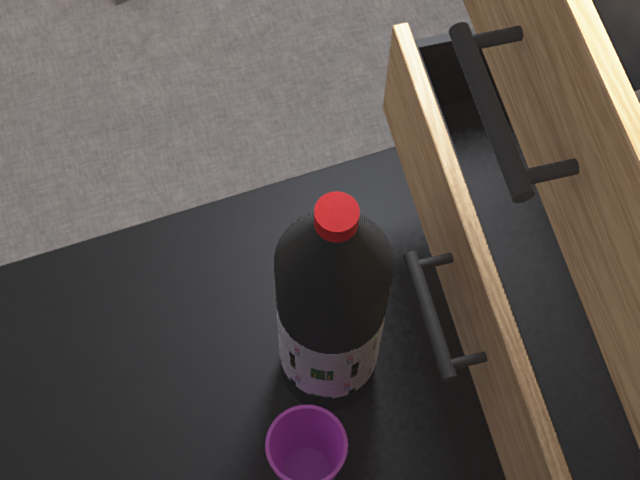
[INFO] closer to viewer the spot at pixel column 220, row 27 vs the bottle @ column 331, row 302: bottle @ column 331, row 302
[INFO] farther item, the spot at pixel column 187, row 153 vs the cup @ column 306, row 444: spot at pixel column 187, row 153
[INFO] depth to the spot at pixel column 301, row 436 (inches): 34.9
